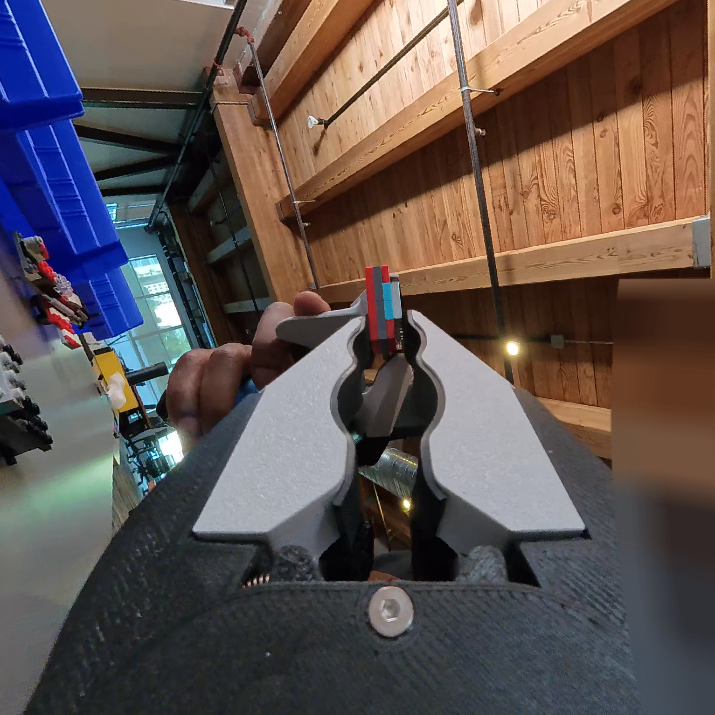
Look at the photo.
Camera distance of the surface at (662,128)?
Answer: 185 cm
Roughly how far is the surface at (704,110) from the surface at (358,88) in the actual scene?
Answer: 292 cm
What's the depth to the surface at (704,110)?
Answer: 170 cm
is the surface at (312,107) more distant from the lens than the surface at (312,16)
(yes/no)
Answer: yes
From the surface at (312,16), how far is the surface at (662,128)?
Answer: 314 cm
